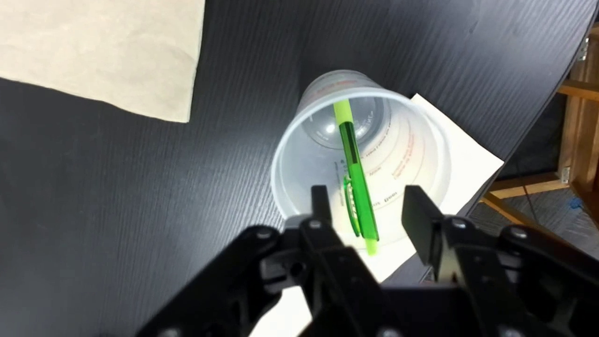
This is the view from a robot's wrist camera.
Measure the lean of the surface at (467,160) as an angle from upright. About 88 deg.
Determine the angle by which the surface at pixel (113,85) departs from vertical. About 85 deg.
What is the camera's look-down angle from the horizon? About 62 deg.
